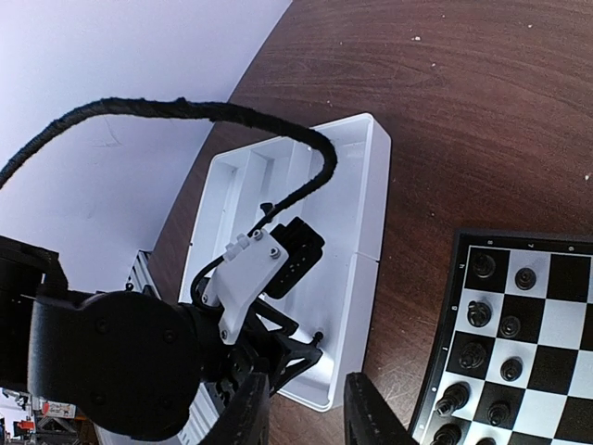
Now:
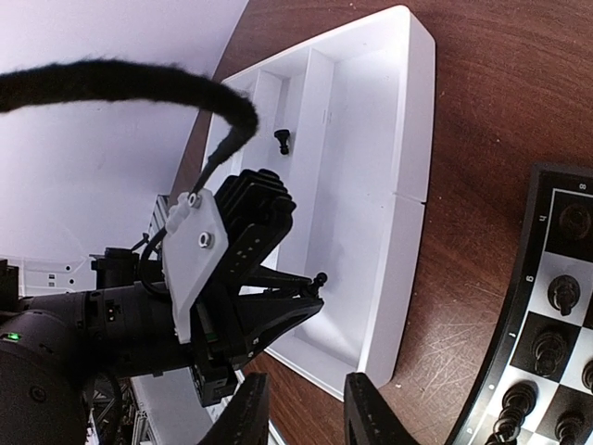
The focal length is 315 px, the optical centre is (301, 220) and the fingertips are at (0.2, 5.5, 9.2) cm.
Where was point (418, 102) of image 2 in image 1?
[376, 185]
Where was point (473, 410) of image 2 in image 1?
[422, 409]
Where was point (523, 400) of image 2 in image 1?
[459, 393]
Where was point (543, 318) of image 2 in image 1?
[466, 334]
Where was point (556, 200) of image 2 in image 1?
[471, 253]
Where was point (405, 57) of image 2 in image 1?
[368, 151]
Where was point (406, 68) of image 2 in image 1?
[368, 158]
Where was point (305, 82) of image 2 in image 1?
[290, 163]
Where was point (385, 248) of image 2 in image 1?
[349, 294]
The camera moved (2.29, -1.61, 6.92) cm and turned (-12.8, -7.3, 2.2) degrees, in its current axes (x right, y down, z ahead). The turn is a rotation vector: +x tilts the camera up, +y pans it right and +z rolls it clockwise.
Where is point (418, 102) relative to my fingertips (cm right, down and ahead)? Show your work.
Same point in image 1: (376, 185)
Lens distortion: too large to triangulate
Estimated depth ~ 18.2 cm
Right of the camera ~ 7.5 cm
Down from the camera ~ -7.5 cm
From the fingertips = (right, down, depth) - fingertips = (7.5, -7.5, 18.2) - (0.2, 5.5, 9.2) = (7.3, -13.0, 9.0) cm
Between the fingers? no
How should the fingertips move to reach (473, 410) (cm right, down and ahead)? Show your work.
Same point in image 1: (422, 409)
Lens distortion: large, but it mostly cancels out here
Without the rotation = (422, 409) rotated by (12.8, 7.3, -2.2) degrees = (461, 326)
Parallax in y = 326 - 410 = -84 px
Pixels from centre = 326 - 220 = 106 px
Depth = (focal length * move down - pixels from centre * move ahead) / parallax = (315 * (-1.61) - 106 * 6.92) / (-84) = (-507.15 - 733.52) / (-84) = -1240.67 / (-84) = 14.8 cm
Right of the camera ~ 10.6 cm
Down from the camera ~ 11.6 cm
From the fingertips = (right, down, depth) - fingertips = (10.6, 11.6, 14.8) - (0.2, 5.5, 9.2) = (10.4, 6.1, 5.6) cm
Between the fingers? no
